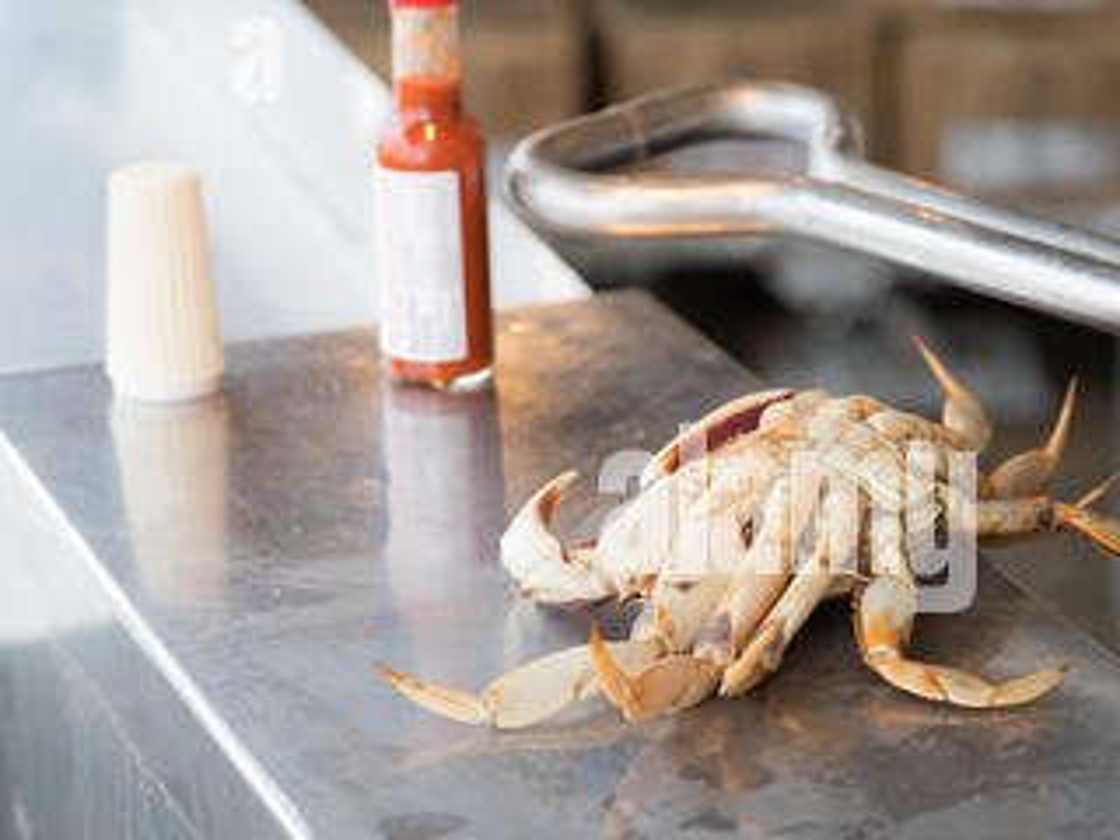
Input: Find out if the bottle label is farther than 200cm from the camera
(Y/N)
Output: N
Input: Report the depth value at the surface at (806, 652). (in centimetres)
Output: 105.4cm
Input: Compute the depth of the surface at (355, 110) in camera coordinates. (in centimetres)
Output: 154.7cm
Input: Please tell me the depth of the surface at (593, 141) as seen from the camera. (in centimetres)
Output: 110.6cm
